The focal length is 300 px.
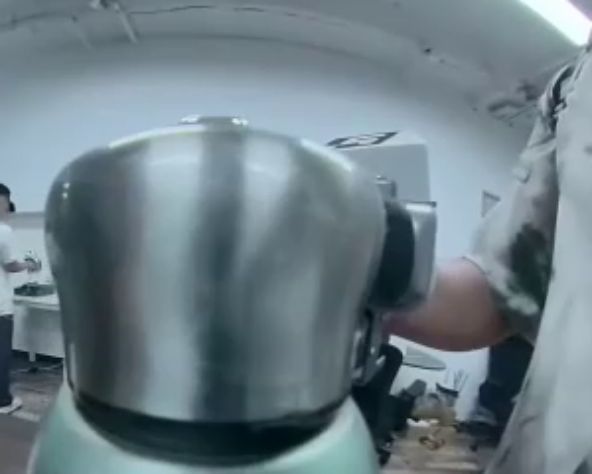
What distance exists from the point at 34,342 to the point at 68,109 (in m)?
2.286

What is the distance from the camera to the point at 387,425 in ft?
4.998

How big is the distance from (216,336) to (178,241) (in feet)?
0.070

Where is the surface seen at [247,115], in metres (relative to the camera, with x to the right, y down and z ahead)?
(-0.356, -1.028, 2.604)

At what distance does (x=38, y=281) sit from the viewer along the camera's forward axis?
1.976 m

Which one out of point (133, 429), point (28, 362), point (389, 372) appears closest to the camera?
point (133, 429)

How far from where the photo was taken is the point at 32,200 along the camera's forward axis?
211.1cm

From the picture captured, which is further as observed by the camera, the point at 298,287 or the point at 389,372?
the point at 389,372

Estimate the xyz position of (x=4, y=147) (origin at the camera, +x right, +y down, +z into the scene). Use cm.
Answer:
(-255.6, -112.8, 208.1)

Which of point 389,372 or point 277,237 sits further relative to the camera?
point 389,372

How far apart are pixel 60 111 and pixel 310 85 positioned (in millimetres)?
2188

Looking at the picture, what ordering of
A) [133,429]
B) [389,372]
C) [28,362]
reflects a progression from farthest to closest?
[28,362] → [389,372] → [133,429]

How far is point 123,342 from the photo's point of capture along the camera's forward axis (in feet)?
0.177

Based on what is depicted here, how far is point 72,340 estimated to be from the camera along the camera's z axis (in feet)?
0.187

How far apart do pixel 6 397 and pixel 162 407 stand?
2501 mm

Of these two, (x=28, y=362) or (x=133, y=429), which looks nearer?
(x=133, y=429)

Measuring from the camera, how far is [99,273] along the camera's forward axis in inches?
2.20

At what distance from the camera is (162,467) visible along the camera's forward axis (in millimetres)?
44

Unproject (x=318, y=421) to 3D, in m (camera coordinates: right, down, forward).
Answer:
(0.008, 0.045, 0.067)

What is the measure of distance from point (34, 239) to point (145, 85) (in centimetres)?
171.3

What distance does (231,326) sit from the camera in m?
0.059

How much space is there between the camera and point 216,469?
0.153 feet

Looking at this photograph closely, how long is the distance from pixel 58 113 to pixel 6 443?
295.1cm
